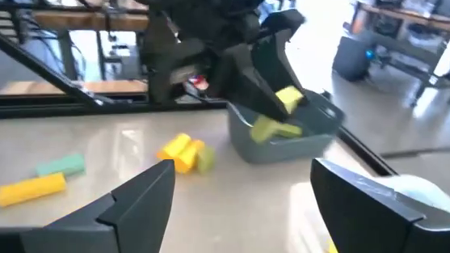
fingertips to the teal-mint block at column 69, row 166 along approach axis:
0.258 meters
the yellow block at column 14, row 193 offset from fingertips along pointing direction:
0.189 meters
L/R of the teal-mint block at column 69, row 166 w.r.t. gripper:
left
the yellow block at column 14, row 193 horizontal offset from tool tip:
left by 0.282 meters
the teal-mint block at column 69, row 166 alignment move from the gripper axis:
left by 0.249 meters, then down by 0.140 meters
